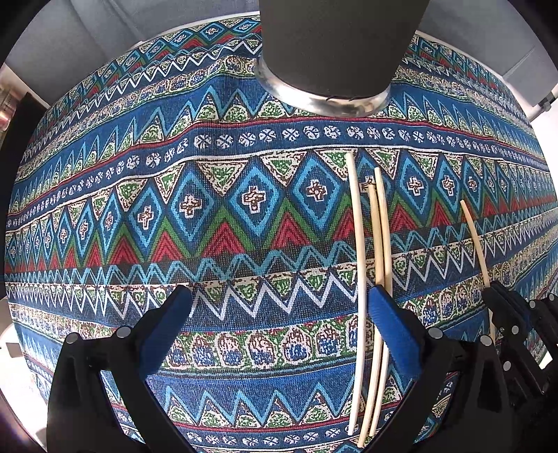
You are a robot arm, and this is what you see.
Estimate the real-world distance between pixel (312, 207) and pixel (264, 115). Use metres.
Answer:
Approximately 0.074m.
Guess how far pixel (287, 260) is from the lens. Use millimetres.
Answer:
Approximately 117mm.
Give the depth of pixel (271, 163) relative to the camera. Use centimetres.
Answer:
Approximately 12.7cm.
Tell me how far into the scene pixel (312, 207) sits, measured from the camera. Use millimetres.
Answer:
Approximately 123mm.
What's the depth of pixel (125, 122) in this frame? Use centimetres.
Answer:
Approximately 13.8cm.
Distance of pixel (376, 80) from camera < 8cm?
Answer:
No.
